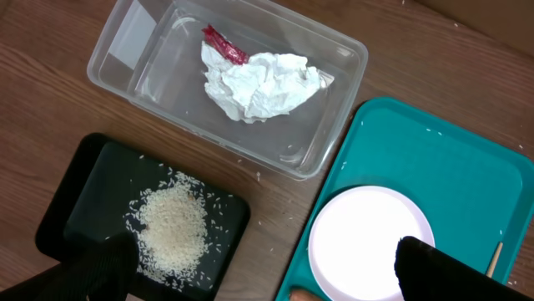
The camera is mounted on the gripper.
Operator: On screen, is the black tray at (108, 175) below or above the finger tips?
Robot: Above.
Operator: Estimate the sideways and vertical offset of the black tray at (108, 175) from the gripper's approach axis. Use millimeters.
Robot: Left: 250 millimeters; down: 148 millimeters.
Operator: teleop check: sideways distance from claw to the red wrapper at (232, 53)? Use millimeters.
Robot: Left: 52 millimeters.
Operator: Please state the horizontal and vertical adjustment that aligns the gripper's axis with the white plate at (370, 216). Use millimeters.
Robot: Right: 157 millimeters; down: 202 millimeters.
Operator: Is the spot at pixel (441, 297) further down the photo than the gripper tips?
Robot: Yes.
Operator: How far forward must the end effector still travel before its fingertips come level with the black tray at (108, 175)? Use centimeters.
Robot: 29.2 centimeters.
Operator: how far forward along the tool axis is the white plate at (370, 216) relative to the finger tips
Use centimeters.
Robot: 25.9 centimeters.
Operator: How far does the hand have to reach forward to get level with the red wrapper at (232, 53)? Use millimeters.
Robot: 342 millimeters.
